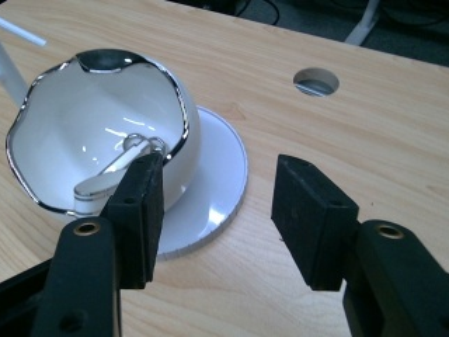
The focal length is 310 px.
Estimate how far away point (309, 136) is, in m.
0.303
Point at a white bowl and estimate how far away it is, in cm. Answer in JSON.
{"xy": [108, 108], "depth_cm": 26.3}
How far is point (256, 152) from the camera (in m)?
0.297
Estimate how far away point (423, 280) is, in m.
0.055
